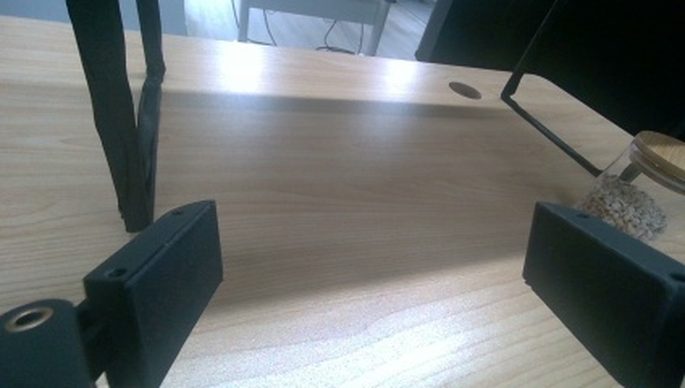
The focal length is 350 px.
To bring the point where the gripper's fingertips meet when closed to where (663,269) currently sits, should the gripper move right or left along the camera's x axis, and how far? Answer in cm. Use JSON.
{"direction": "right", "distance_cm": 4.8}

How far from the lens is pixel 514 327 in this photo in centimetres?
20.6

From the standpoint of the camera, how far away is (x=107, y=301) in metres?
0.060

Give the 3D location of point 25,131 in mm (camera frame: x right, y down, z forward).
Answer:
(-219, -43, 240)

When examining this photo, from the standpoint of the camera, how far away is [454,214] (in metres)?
0.277

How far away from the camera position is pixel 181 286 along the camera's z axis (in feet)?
0.250

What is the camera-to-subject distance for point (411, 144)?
34.6 centimetres

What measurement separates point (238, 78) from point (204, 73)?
0.034 metres

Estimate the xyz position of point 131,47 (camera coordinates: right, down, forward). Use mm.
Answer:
(-225, -156, 371)

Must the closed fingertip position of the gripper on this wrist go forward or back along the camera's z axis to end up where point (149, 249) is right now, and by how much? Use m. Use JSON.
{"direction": "back", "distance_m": 0.044}

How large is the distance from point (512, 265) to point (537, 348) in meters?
0.062

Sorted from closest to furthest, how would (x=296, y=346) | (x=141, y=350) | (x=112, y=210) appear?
(x=141, y=350), (x=296, y=346), (x=112, y=210)

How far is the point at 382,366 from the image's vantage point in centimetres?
17.1

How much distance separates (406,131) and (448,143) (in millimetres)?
46

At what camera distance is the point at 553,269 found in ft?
0.284

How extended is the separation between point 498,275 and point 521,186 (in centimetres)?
13.2

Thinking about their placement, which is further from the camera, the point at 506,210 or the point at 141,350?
the point at 506,210

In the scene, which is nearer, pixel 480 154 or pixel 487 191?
pixel 487 191

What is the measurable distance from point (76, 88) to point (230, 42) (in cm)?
19.7

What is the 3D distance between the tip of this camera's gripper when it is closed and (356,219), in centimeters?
13.4

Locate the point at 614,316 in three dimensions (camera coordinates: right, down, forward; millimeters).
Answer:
(53, 24, 68)

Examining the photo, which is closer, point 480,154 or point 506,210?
point 506,210

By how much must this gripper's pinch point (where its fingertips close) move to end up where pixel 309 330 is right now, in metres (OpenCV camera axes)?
(-0.026, 0.061, 0.063)

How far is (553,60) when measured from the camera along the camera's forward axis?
87.8cm

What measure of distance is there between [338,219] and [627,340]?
0.187m

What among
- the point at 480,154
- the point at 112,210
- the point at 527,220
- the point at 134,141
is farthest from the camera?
the point at 480,154

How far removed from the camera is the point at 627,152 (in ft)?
0.890
